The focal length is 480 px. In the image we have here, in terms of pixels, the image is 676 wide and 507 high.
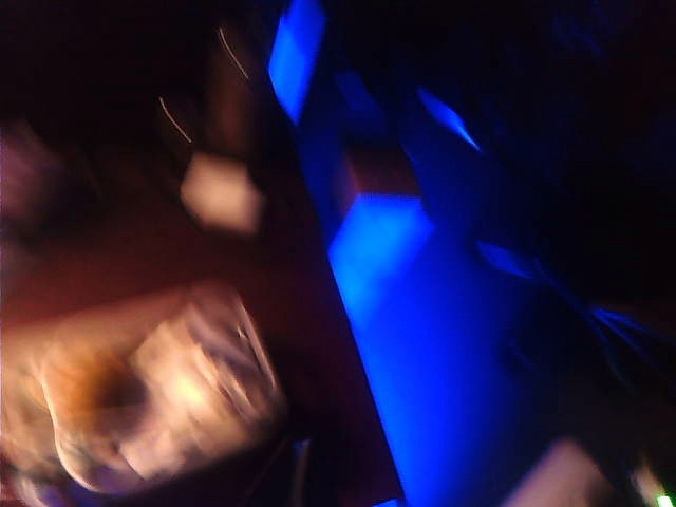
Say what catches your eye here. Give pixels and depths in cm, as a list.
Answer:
- box (190, 390): 45.2 cm

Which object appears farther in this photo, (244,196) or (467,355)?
(467,355)

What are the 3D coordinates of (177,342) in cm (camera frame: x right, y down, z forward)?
(-16.8, 8.7, 47.7)

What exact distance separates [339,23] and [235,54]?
412 mm

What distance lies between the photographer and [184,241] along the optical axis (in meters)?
0.634

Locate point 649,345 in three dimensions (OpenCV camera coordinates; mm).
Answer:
(192, 58, 307)

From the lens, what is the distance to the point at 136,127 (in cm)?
71.9

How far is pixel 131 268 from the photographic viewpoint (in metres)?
0.591

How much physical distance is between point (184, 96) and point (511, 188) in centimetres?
173.6

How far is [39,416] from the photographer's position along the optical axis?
0.431 metres

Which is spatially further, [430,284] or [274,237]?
[430,284]

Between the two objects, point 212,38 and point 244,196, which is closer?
point 212,38

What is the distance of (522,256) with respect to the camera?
1.902m

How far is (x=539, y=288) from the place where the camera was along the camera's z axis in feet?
5.979

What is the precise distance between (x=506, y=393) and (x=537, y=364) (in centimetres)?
17.8

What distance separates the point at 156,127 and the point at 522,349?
1.362 metres

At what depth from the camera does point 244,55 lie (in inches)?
23.70

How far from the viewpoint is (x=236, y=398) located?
455 mm
